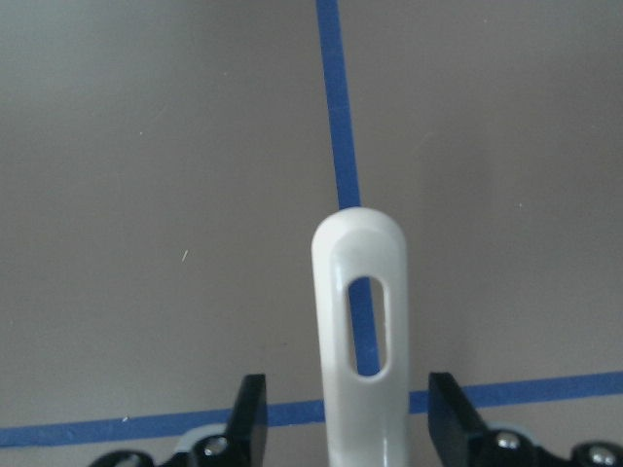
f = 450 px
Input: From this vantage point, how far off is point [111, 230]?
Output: 20.6 cm from the camera.
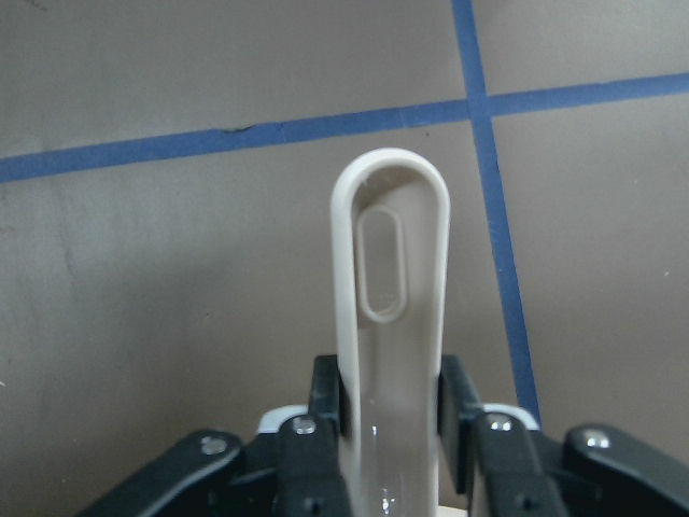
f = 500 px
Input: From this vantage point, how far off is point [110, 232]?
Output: 21.2 cm from the camera.
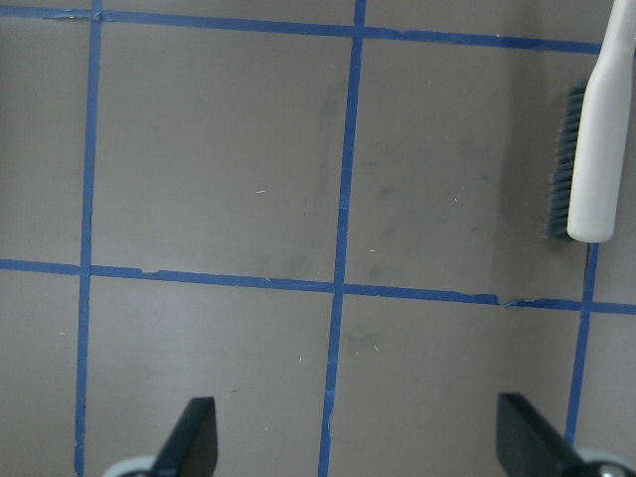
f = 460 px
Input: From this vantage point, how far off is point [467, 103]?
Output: 42.4 cm from the camera.
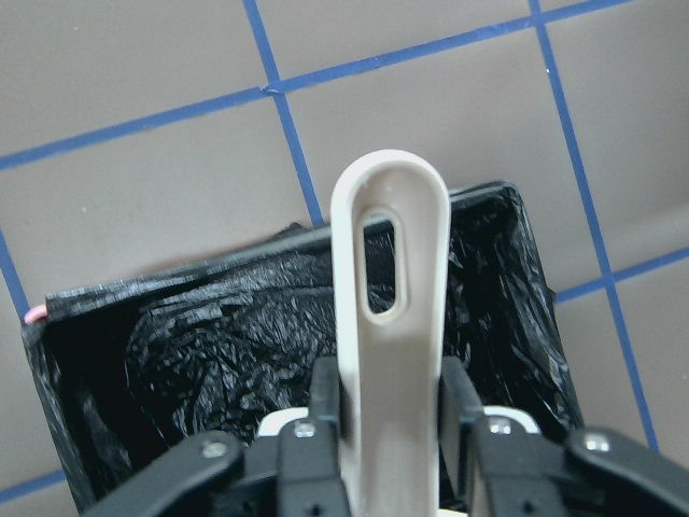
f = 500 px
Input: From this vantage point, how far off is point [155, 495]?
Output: 8.7 cm from the camera.
